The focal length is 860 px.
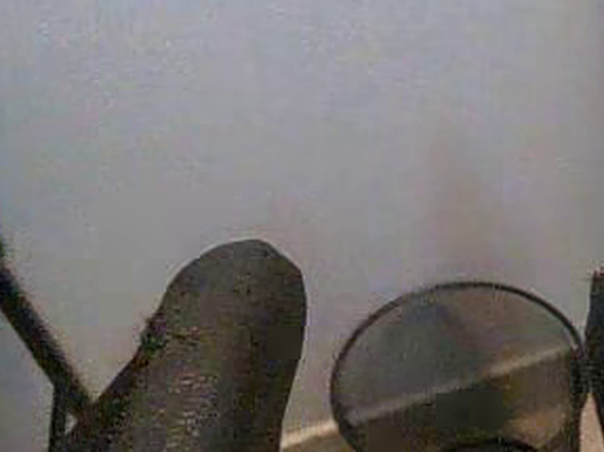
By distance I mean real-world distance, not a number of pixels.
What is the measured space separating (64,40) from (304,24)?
188 mm

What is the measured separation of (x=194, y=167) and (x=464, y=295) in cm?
31.5

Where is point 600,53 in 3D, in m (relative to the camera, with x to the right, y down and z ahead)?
(0.277, -0.160, 0.770)

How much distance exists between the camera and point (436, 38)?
2.403ft

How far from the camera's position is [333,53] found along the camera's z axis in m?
0.72

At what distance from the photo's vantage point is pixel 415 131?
776mm

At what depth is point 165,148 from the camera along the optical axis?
737 mm

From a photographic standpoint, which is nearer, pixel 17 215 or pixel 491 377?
pixel 17 215

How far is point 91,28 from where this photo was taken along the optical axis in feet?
2.21

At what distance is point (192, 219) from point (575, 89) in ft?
1.23

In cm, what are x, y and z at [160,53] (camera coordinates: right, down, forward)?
(-11.1, -13.8, 69.4)

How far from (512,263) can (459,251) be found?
0.06 meters

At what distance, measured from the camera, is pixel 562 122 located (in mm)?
800

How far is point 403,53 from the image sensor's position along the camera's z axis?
0.73 metres

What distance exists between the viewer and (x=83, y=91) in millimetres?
697

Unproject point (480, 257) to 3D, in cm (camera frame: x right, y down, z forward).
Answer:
(18.3, 3.2, 86.3)

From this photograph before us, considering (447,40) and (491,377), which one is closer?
(447,40)

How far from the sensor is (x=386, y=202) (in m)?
0.81

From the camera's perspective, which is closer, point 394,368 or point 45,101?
point 45,101

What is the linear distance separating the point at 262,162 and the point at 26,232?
208 mm

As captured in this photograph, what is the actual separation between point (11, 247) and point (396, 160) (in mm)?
345
